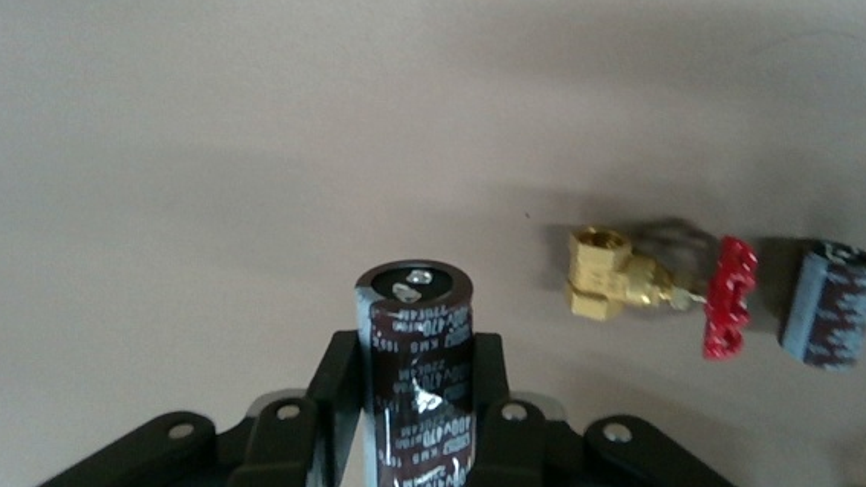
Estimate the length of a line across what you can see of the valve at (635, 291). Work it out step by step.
Actual span ≈ 7.1 cm
Edges: (567, 286), (744, 300)
Span in pixels = √((744 - 567)² + (300 - 286)²) = 178 px
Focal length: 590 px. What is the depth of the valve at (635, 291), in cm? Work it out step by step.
Distance from the camera = focal length × actual span / span in pixels = 590 × 7.1 / 178 = 23.5 cm
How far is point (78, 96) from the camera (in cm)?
29.4
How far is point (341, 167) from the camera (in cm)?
28.2
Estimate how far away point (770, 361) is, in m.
0.276
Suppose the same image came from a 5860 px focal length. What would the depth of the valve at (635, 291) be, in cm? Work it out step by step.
Distance from the camera = focal length × actual span / span in pixels = 5860 × 7.1 / 178 = 233.7 cm
